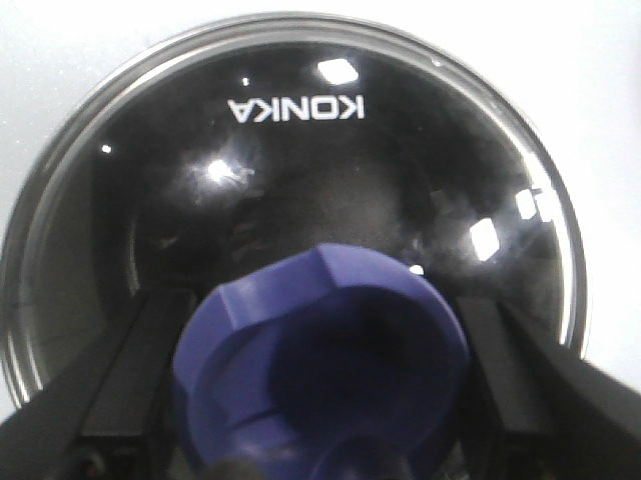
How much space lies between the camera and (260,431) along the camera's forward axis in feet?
0.303

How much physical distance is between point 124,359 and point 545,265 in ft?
0.380

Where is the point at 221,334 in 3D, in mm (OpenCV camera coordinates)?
(-18, 20, 88)

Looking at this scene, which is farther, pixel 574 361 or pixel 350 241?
pixel 350 241

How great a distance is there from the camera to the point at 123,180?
0.134 m

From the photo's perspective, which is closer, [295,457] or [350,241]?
[295,457]

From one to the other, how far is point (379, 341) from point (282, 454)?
1.07 inches

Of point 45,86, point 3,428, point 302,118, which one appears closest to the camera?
point 3,428

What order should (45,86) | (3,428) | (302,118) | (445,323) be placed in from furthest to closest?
1. (45,86)
2. (302,118)
3. (445,323)
4. (3,428)

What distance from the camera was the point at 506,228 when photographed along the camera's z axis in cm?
14.2

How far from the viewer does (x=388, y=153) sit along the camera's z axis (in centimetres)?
13.6

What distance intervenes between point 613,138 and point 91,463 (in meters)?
0.255

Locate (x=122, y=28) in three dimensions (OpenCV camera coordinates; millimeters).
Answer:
(-84, -81, 210)

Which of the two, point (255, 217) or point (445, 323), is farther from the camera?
point (255, 217)

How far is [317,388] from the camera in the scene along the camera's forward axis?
0.094m

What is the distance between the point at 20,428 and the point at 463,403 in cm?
7.3

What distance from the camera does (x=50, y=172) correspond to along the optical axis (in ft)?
0.434

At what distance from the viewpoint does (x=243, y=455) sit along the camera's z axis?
9.1 cm

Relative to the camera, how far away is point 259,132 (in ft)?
0.432

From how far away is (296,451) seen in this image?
0.301 ft

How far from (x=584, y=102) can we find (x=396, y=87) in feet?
0.486

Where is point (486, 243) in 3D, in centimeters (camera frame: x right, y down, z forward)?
(4.7, 0.7, 14.1)

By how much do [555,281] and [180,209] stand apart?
109 mm
